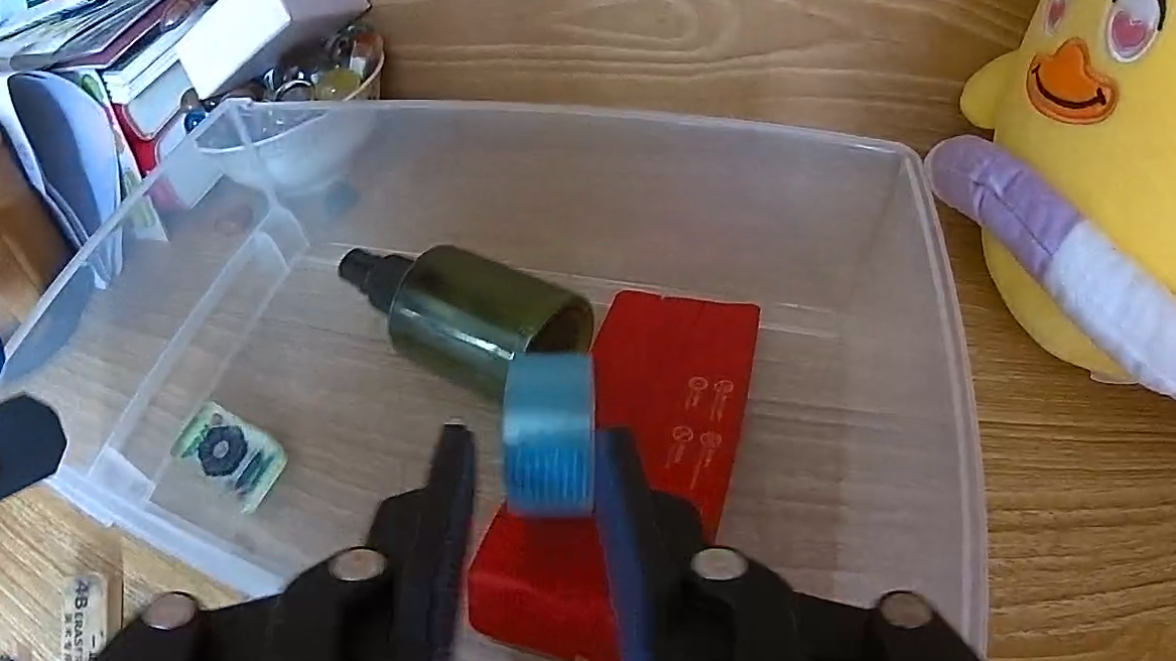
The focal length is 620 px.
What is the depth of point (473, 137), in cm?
20.6
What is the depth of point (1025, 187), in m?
0.139
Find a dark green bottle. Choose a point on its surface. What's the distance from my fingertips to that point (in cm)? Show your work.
Where the fingertips would meet: pixel (535, 468), depth: about 12.9 cm
Dark green bottle: pixel (460, 310), depth: about 18.5 cm
Forward = object depth - fingertip depth = 18.5 - 12.9 = 5.6 cm
Right of the fingertips: about -2.2 cm
Down from the fingertips: about -3.2 cm
Straight-line distance = sqrt(forward^2 + right^2 + down^2) = sqrt(5.6^2 + (-2.2)^2 + (-3.2)^2) = 6.8 cm
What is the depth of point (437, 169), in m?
0.222
